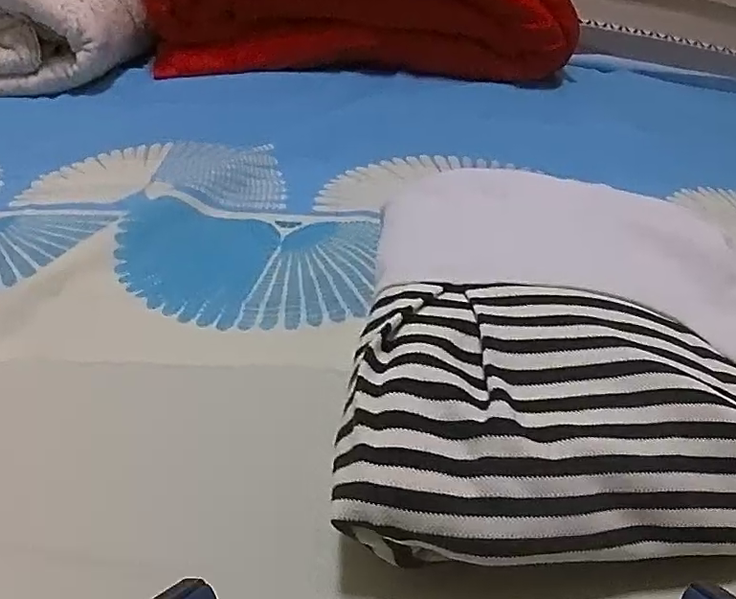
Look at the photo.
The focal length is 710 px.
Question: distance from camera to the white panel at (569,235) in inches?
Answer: 15.4

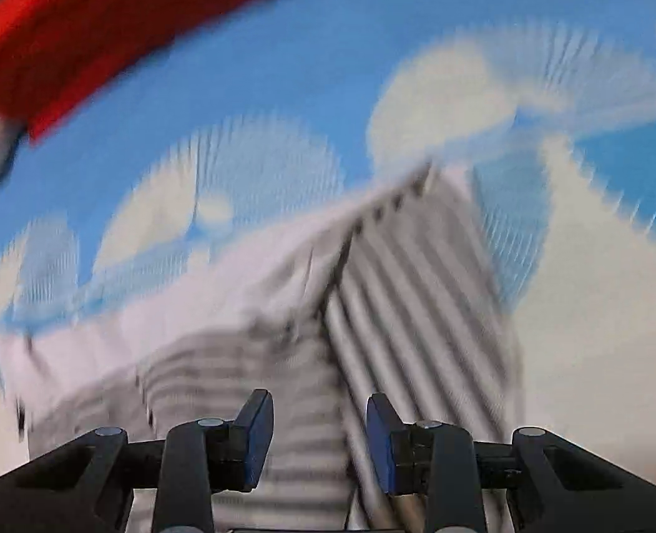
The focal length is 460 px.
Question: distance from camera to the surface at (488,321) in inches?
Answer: 10.5

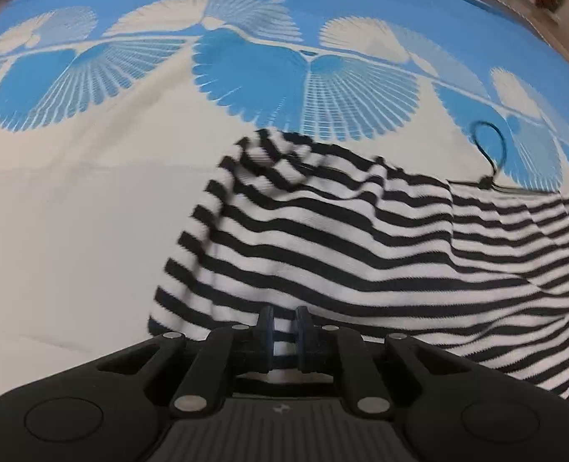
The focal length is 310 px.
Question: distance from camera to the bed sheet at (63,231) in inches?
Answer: 7.5

